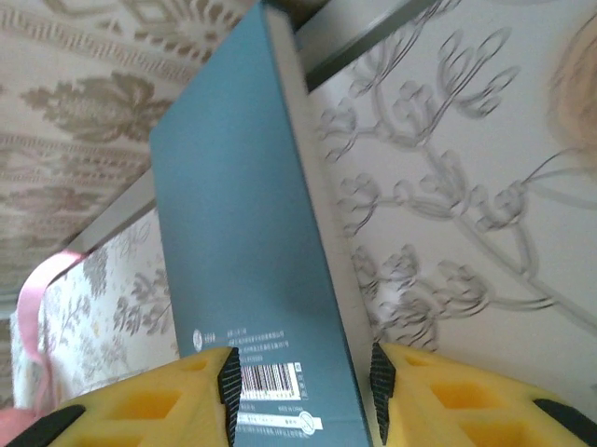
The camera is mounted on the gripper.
<question>Would the gripper have to move left or right to meet the bag at pixel <59, 263>?</question>
<answer>Left.</answer>
<question>Determine whether the gripper is lined up with the book at pixel <262, 278> to a tolerance of 0.033 m.</question>
<answer>Yes.</answer>
<question>the depth at the book at pixel <262, 278>?</question>
<answer>0.114 m.</answer>
<question>How far away from the viewer does the bag at pixel <59, 263> sit?</question>
<answer>0.351 m.</answer>
